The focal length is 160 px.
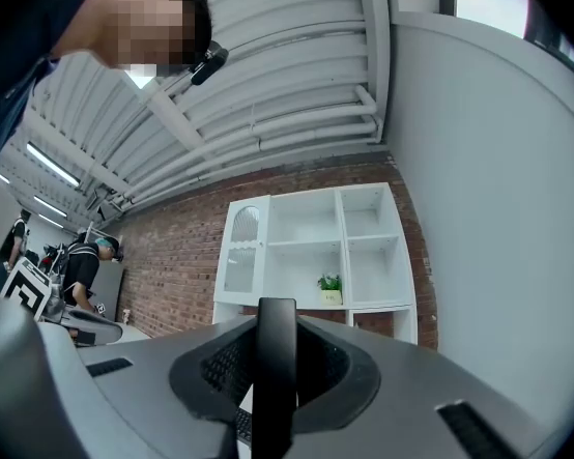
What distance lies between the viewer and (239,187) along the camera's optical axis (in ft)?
5.107

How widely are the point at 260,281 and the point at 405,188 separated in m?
1.260

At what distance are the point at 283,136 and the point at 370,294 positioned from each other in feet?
4.449

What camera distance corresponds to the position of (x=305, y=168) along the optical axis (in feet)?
4.650

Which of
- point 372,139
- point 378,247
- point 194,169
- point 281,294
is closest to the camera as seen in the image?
point 378,247

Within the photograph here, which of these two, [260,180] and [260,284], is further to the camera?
[260,180]

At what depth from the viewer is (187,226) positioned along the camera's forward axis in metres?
1.553

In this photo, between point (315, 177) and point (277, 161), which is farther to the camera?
point (277, 161)

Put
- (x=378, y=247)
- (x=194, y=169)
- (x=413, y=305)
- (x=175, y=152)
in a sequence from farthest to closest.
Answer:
1. (x=175, y=152)
2. (x=194, y=169)
3. (x=378, y=247)
4. (x=413, y=305)

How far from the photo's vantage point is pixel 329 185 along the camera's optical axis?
1255 mm

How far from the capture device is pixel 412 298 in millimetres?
536

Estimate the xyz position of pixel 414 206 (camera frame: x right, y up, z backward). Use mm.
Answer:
(942, 180, -983)

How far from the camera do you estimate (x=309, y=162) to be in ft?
4.724

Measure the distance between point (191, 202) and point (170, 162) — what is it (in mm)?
749

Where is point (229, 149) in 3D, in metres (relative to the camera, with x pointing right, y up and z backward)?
(-0.559, 0.798, -1.417)

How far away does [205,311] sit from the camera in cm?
107.7

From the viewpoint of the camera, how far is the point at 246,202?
992mm

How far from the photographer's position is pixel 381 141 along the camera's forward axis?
128.5cm

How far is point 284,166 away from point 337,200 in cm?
85.5

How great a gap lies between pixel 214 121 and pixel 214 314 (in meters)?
1.771

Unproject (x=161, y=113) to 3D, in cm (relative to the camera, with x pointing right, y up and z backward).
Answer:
(-115.5, 111.8, -103.6)

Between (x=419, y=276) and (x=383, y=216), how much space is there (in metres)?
0.456
